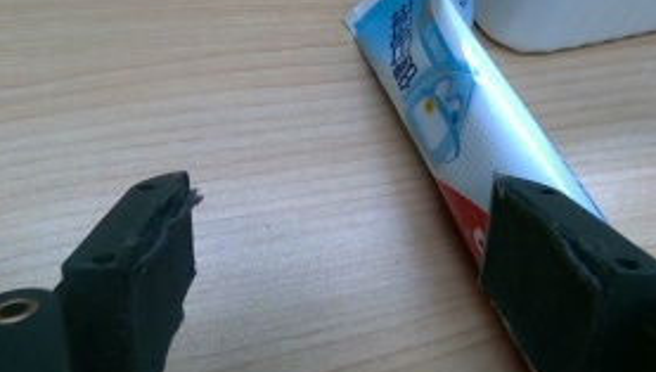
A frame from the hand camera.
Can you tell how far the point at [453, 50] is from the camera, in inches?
5.9 in
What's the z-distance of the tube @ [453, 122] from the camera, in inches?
5.8 in
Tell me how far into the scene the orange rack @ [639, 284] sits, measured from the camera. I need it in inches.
I don't see an orange rack.
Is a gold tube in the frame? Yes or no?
no
